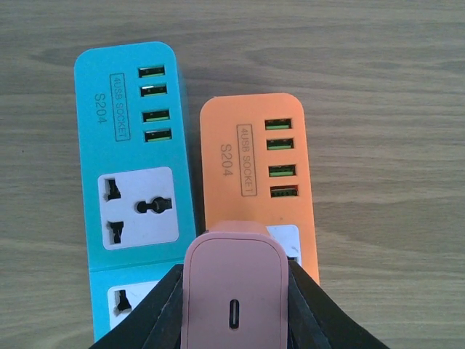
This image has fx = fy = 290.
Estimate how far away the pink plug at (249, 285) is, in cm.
7.8
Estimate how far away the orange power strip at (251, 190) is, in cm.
13.0
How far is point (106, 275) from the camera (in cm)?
12.4
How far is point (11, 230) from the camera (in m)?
0.15
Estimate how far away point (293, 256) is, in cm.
12.5
